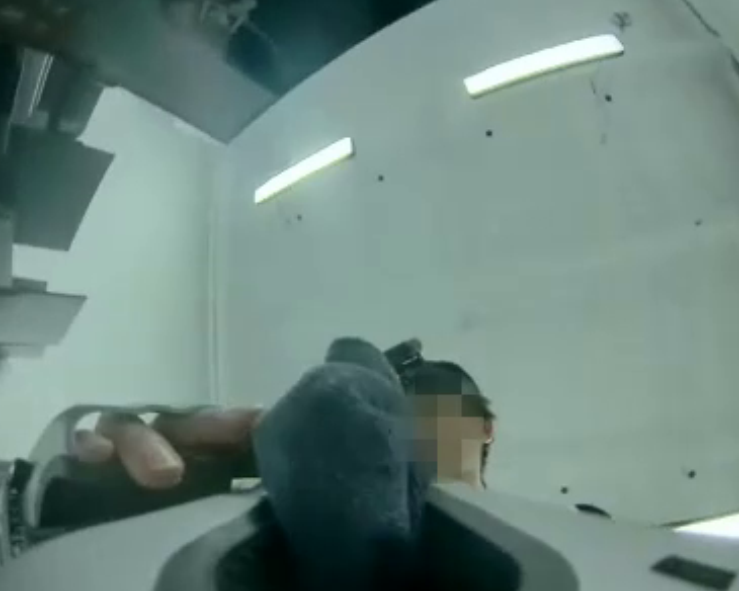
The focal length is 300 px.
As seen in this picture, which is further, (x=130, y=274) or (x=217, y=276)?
(x=217, y=276)

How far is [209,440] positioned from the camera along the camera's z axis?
0.150 metres

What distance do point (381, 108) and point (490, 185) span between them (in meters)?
1.358

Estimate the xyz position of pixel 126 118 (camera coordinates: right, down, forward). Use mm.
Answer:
(-2562, -1987, 2544)

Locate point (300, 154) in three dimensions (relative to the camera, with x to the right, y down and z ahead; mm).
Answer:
(-769, -1622, 3330)

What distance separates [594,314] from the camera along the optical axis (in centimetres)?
196.8

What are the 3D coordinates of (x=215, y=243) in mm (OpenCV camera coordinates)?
(-1804, -638, 3369)

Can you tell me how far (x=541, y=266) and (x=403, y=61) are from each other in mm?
2349

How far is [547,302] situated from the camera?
2136mm

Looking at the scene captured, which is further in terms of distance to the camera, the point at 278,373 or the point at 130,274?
the point at 278,373

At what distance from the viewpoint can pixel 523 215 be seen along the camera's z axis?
2.276 metres

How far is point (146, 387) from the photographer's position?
2.406 m

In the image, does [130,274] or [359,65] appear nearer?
[130,274]

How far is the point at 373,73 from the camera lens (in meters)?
2.825

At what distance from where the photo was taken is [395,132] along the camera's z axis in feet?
9.165

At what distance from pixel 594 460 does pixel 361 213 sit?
2.889 meters

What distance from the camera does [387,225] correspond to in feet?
9.201

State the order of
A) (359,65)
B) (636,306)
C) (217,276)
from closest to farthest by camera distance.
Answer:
(636,306)
(359,65)
(217,276)

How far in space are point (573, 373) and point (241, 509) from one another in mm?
2504

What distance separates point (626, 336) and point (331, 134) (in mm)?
3286

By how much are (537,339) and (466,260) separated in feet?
2.727

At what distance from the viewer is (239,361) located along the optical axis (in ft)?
10.935

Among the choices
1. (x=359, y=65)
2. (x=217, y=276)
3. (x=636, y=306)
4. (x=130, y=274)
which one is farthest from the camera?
(x=217, y=276)
